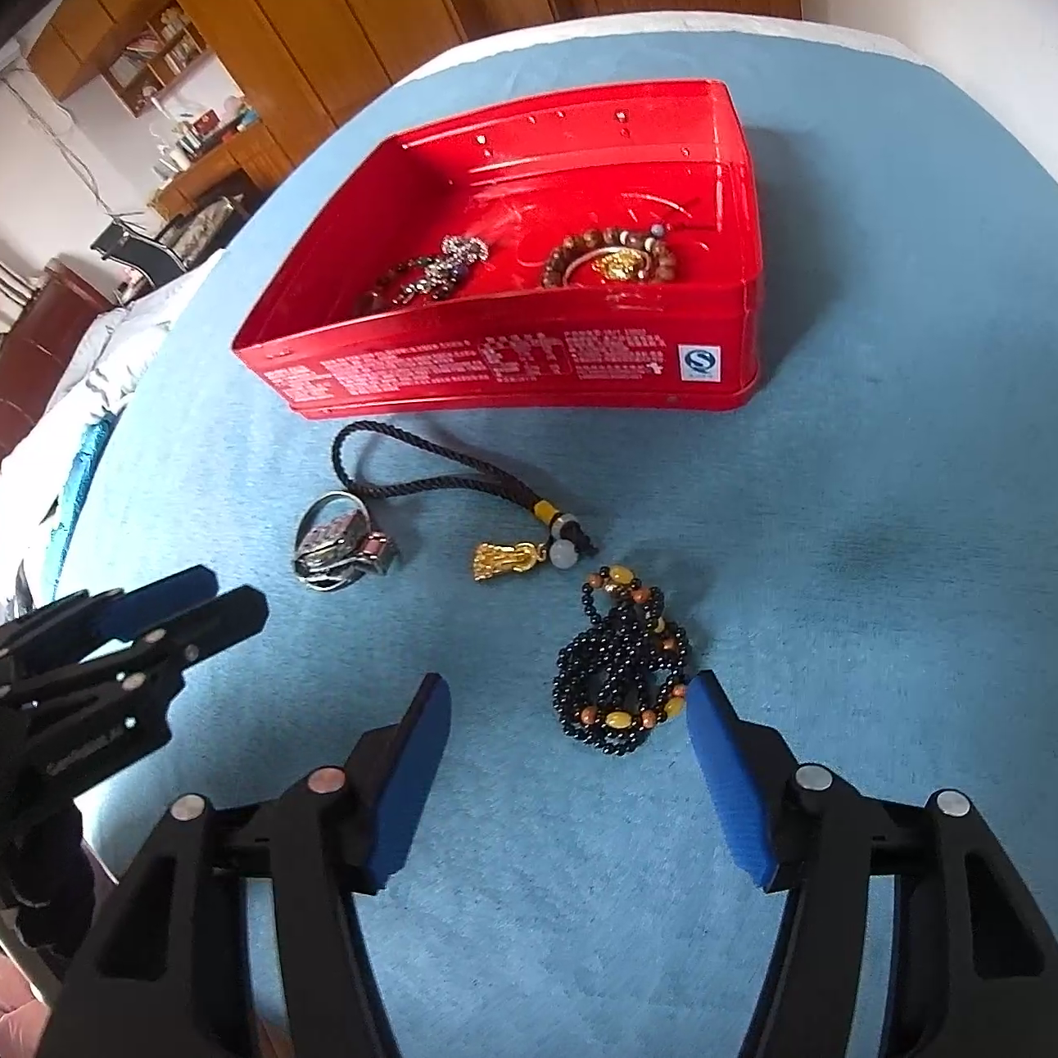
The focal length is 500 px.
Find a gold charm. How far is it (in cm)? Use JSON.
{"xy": [493, 560], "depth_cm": 19.0}
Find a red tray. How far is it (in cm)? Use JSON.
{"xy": [529, 172], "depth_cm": 29.2}
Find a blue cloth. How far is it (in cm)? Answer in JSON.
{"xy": [943, 557], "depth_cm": 15.1}
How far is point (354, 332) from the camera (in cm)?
17.7
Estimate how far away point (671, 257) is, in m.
0.218
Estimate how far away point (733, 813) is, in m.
0.078
